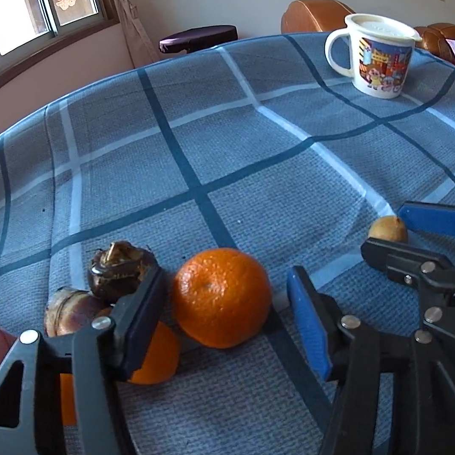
From what you can see, is the orange at (221, 288) narrow enough to fit between fingers opened to 10 cm? Return a boolean.

true

Would the purple-brown fruit at (69, 309) need to be nudged right or left to be horizontally centred in the image?

right

Is the orange at (221, 288) on the right-hand or left-hand side of the purple-brown fruit at (69, 309) in this picture?

right

